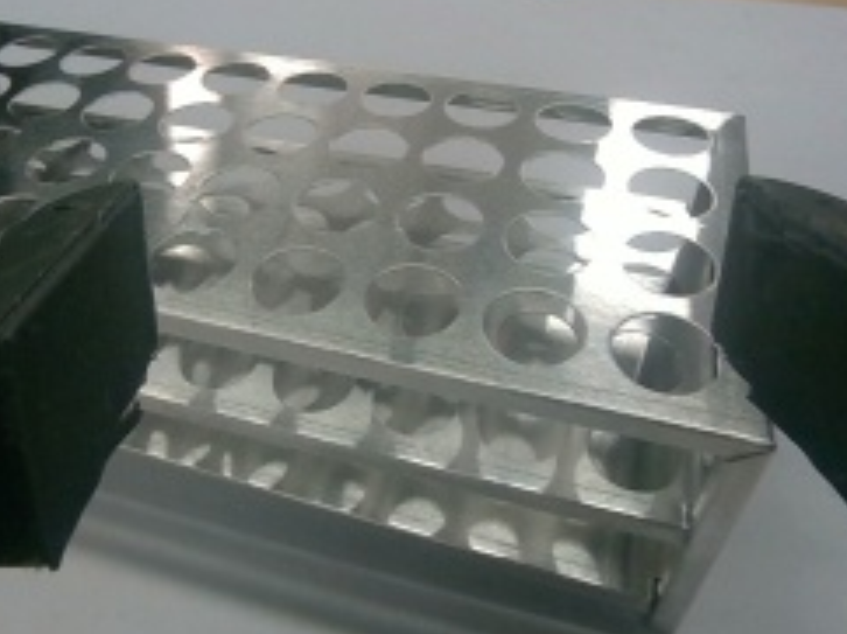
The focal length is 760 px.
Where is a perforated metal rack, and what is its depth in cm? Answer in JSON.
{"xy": [439, 366], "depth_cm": 13.4}
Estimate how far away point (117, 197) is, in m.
0.092
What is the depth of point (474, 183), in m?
0.171
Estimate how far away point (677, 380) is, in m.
0.130
